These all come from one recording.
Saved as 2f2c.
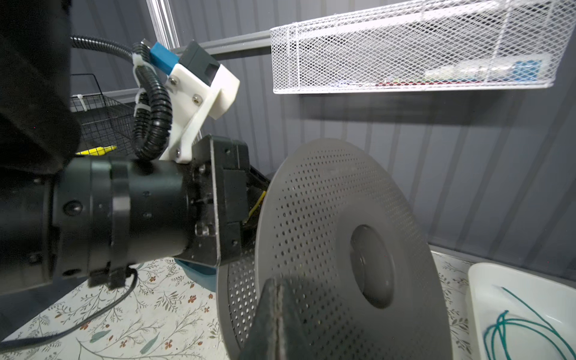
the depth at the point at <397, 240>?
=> About 17.1 cm.
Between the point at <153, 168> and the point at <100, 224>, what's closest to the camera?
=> The point at <100, 224>.
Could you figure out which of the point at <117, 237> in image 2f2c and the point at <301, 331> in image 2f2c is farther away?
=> The point at <117, 237> in image 2f2c.
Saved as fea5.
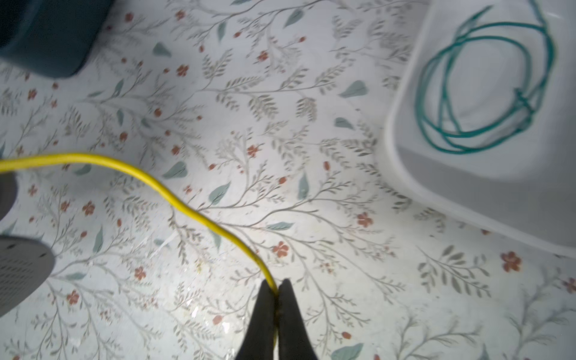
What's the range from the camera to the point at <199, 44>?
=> About 26.6 cm.
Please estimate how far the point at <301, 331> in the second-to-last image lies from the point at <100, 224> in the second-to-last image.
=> About 9.1 cm.
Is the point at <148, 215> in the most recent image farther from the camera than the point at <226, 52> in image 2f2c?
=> No.
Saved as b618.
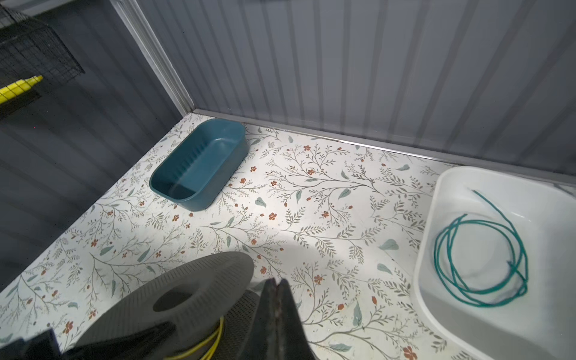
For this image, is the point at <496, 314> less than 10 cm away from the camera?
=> No.
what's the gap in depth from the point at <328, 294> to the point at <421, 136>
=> About 12.8 cm.
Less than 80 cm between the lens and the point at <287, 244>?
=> Yes.
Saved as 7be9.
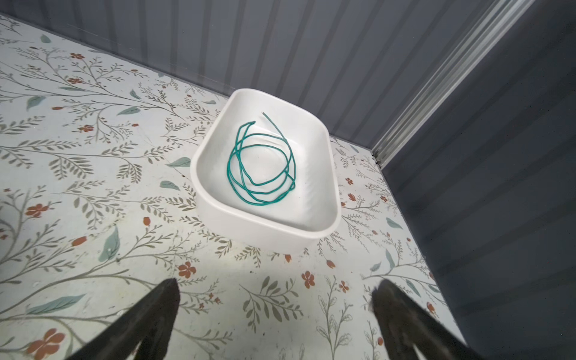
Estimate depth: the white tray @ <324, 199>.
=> About 25.8 cm.
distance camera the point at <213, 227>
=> About 20.5 cm.
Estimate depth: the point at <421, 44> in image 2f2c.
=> About 27.6 cm.
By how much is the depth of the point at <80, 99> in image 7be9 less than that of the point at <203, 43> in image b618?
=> 27.9 cm.
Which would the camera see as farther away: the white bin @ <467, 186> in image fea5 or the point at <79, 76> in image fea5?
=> The point at <79, 76> in image fea5.
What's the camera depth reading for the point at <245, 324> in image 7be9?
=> About 17.8 cm.
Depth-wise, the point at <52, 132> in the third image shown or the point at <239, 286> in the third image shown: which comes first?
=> The point at <239, 286> in the third image shown.
